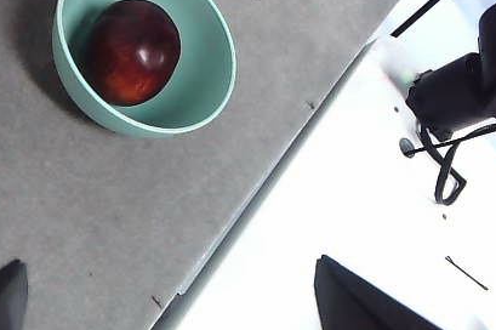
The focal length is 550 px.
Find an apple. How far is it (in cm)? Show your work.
Location: (132, 45)
Edge pixels: (89, 32), (172, 73)
Span in pixels = √((172 − 89)² + (73 − 32)²) = 93 px
Physical span ≈ 5.5 cm
Distance from the camera = focal length × physical span / span in pixels = 550 × 5.5 / 93 = 32.5 cm
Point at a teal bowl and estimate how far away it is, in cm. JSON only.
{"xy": [197, 91], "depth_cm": 36.9}
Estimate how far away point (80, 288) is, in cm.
31.9
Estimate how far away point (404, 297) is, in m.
0.446
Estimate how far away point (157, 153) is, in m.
0.374
